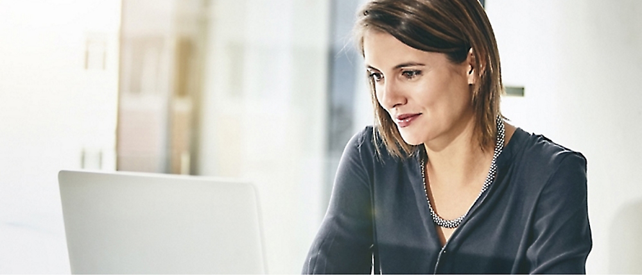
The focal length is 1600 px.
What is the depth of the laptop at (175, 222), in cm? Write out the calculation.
Edges: (63, 221), (262, 222)
Physical size ~ 27.6 cm
Apparent size = sqrt((262 - 63)**2 + (222 - 221)**2) = 199 px
Depth = focal length * physical size / apparent size = 1600 * 27.6 / 199 = 221.9 cm
